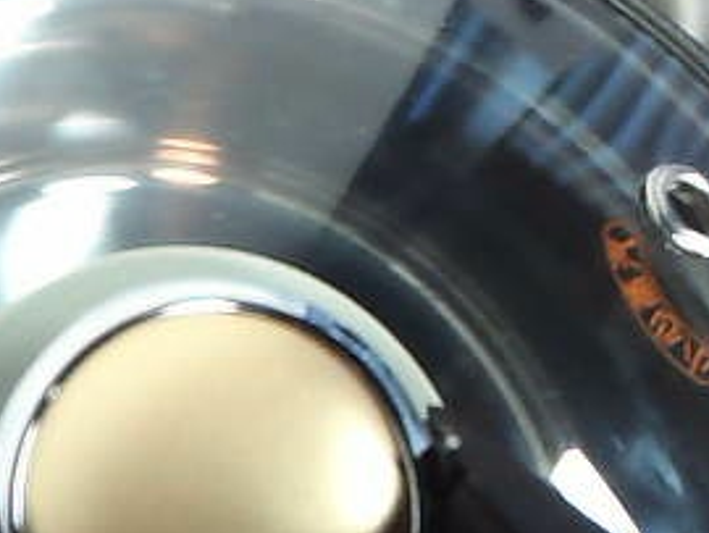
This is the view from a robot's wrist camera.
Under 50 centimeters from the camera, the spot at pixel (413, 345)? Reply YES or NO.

YES

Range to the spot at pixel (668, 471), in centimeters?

22.7 centimeters

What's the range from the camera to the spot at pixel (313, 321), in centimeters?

12.6 centimeters

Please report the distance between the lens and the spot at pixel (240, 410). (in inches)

4.7 inches

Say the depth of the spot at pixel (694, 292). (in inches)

8.6 inches

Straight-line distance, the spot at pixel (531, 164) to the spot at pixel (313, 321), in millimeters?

110 millimeters

